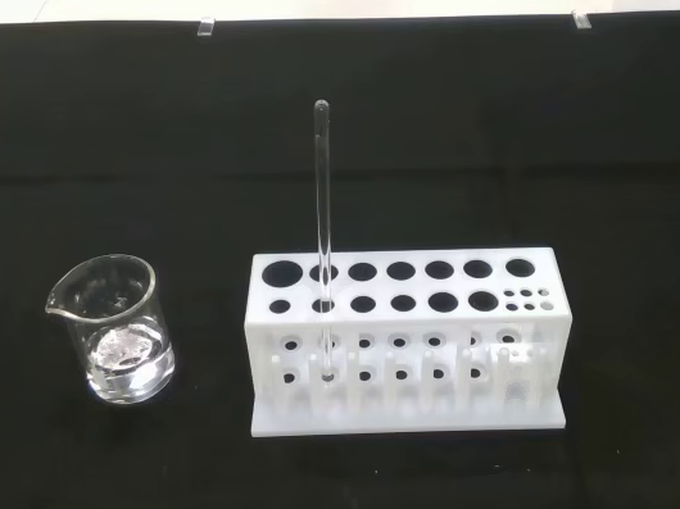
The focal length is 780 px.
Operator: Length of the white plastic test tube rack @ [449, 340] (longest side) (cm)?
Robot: 23 centimetres
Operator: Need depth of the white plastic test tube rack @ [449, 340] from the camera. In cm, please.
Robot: 55 centimetres
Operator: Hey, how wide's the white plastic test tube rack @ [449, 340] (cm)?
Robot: 13 centimetres
